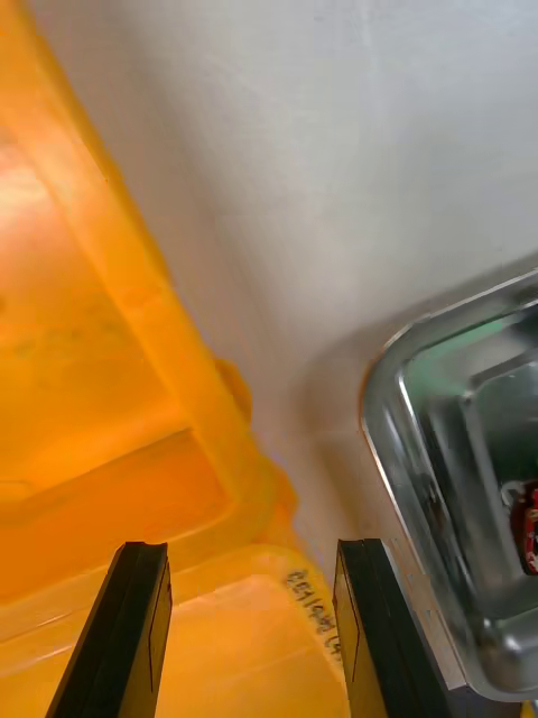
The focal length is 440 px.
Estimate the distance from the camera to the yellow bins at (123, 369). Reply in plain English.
About 20.1 cm.
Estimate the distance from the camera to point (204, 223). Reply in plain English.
About 18.4 cm.
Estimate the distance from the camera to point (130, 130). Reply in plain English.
About 17.0 cm.
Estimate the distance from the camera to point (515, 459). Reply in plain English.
About 23.3 cm.
